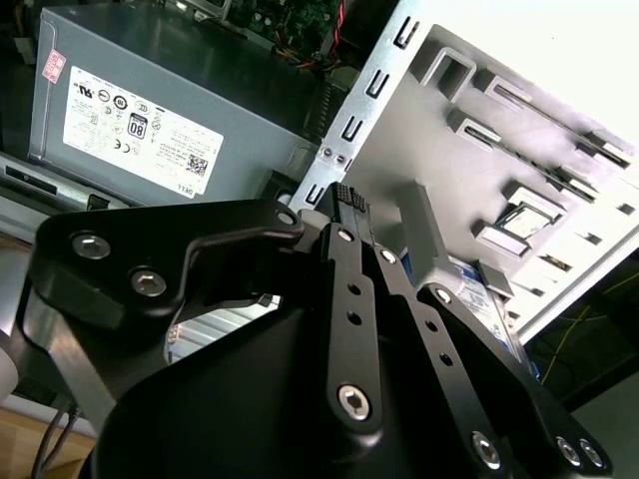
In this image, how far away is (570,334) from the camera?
5.060ft

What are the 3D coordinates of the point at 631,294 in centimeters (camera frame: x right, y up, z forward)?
(113.8, -20.8, 141.9)

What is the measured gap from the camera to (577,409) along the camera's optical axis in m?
1.768

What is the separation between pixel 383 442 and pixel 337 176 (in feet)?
0.458

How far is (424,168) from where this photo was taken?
14.25 inches

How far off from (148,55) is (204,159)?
0.055m

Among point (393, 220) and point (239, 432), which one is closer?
point (239, 432)

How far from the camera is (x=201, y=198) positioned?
220mm

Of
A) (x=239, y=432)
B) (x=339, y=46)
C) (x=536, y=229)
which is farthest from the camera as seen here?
(x=536, y=229)

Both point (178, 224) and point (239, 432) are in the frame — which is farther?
point (178, 224)

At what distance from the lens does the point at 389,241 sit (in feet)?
1.323

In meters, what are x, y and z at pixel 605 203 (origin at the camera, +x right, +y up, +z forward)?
(0.276, 0.033, 0.375)

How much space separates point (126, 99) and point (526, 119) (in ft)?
1.007

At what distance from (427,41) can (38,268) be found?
31.4cm

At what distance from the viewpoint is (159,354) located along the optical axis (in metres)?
0.071

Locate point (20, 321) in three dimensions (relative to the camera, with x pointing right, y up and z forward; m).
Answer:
(-0.059, -0.017, 0.077)

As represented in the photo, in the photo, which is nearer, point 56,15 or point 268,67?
point 56,15

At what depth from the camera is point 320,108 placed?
0.828 ft

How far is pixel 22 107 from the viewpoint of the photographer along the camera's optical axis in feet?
0.917

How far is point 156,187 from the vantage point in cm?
21.8

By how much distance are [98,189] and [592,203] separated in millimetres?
383

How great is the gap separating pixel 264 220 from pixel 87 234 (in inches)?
1.76

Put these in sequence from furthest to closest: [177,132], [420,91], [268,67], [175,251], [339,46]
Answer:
[420,91] > [268,67] > [177,132] > [339,46] > [175,251]
